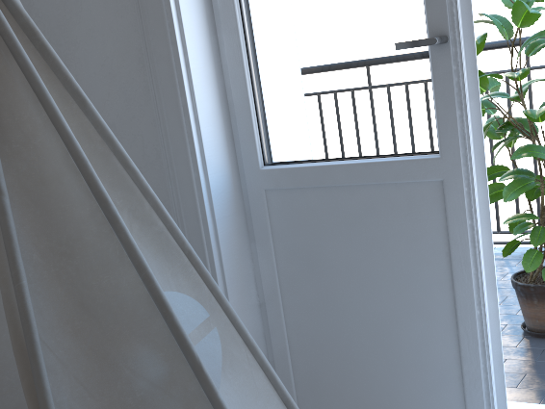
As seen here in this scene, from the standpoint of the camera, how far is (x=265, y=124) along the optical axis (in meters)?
2.24

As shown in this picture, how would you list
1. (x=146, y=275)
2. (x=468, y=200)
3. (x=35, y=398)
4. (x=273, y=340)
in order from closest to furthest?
(x=35, y=398)
(x=146, y=275)
(x=468, y=200)
(x=273, y=340)

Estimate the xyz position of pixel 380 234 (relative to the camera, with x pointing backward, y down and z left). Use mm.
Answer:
(-2123, 75, -270)

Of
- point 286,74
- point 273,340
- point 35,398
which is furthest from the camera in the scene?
point 273,340

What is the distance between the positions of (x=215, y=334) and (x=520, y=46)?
1.67 m

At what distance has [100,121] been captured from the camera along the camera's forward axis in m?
1.61

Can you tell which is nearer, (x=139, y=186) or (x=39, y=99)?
(x=39, y=99)

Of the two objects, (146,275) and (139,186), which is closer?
(146,275)

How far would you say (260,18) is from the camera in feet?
7.15

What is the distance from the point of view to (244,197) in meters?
2.32

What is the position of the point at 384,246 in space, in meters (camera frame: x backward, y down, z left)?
(-2.12, 0.11, -0.28)

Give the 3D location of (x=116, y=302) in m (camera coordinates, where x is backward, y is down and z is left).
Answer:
(-1.49, 0.17, 0.27)

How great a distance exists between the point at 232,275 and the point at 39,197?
843 millimetres

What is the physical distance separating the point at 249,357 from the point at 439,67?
2.55 ft

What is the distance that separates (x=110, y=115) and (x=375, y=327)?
2.98 feet

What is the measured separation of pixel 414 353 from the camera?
2146 millimetres

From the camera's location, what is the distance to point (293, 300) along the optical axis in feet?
7.57

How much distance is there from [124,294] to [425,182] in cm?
85

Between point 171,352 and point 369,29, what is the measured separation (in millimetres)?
951

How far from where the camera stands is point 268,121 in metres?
2.23

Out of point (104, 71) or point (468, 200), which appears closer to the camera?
point (468, 200)

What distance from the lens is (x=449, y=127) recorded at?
1965 mm

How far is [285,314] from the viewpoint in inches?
91.7
